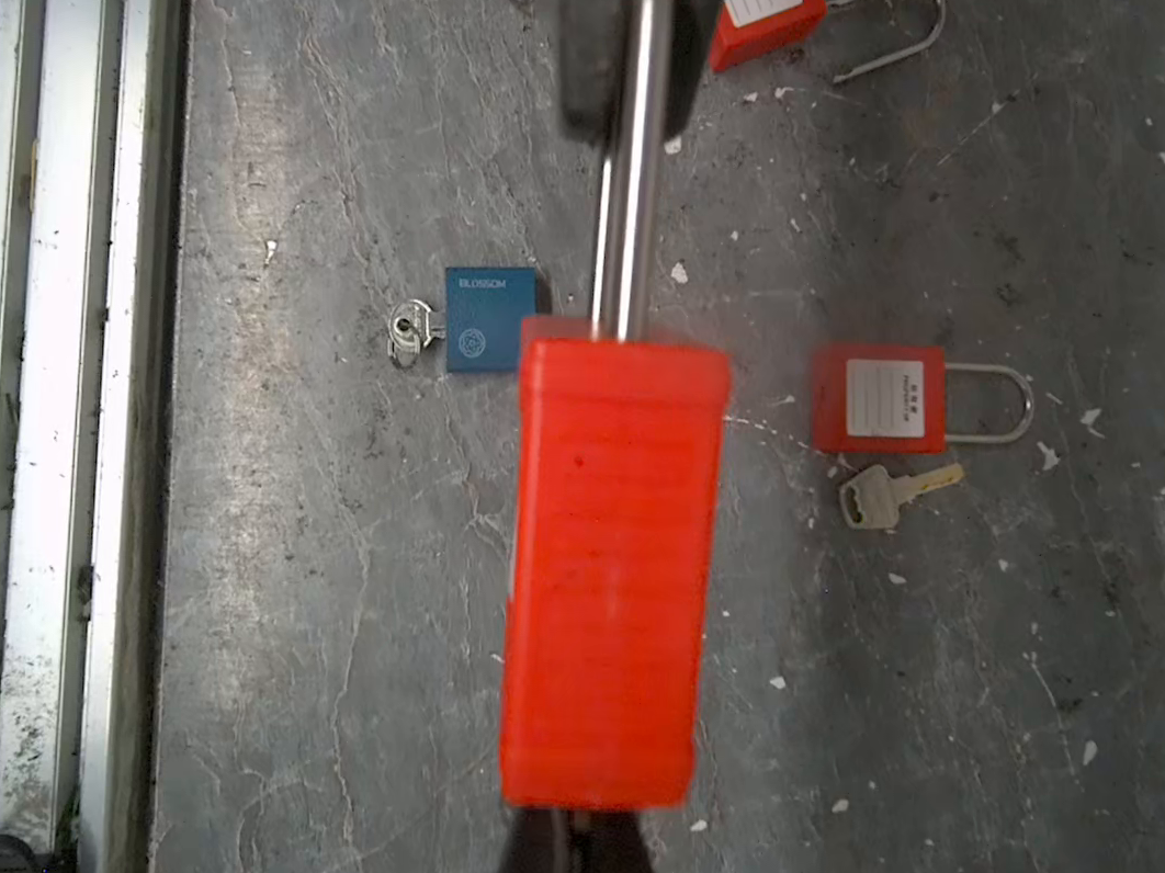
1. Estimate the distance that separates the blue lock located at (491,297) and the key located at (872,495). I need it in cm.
The distance from the blue lock located at (491,297) to the key located at (872,495) is 16.8 centimetres.
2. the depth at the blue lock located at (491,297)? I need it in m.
The depth of the blue lock located at (491,297) is 0.279 metres.
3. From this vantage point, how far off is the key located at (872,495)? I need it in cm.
The key located at (872,495) has a depth from the camera of 29.7 centimetres.
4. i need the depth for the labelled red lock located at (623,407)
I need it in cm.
From the lens, the labelled red lock located at (623,407) is about 7.0 centimetres away.
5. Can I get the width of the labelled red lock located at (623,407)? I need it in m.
Edge to edge, the labelled red lock located at (623,407) spans 0.019 metres.
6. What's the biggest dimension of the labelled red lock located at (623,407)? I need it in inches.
Taking its longest dimension, the labelled red lock located at (623,407) measures about 1.8 inches.
